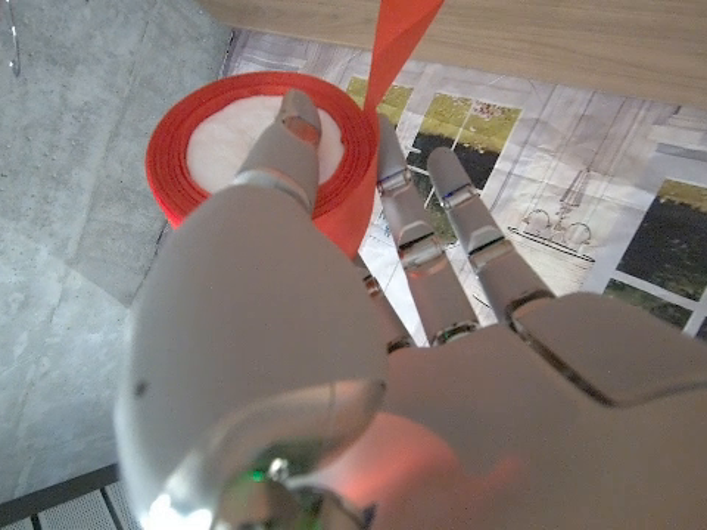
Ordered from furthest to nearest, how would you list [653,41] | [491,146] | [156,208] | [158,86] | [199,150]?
[156,208] → [158,86] → [491,146] → [653,41] → [199,150]

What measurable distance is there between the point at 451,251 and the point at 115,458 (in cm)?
153.2

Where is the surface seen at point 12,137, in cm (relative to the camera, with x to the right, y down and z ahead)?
(-76.0, -26.1, 69.2)

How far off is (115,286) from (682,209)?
4.234 ft

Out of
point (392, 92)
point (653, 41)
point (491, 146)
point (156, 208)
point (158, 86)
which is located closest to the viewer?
point (653, 41)

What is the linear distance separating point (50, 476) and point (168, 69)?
131.2 cm

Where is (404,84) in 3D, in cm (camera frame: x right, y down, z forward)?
(9.2, -30.9, 62.6)

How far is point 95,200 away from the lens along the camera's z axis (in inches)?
33.94

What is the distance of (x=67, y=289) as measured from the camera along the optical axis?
0.892 meters

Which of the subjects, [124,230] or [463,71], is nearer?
[463,71]

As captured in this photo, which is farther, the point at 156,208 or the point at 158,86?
the point at 156,208

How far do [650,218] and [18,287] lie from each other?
1298 mm

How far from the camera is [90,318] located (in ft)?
3.196

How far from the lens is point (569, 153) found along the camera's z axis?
0.481m

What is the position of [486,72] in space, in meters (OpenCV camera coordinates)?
(0.215, -0.287, 0.556)

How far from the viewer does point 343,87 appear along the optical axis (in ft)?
2.284

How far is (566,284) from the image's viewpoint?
451mm

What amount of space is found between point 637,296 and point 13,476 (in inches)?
64.98

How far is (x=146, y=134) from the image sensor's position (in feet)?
2.944

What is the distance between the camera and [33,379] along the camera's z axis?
91.1 cm

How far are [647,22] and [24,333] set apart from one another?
1.367m

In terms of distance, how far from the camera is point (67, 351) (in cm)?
95.8

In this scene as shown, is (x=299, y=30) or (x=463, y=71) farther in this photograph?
(x=299, y=30)
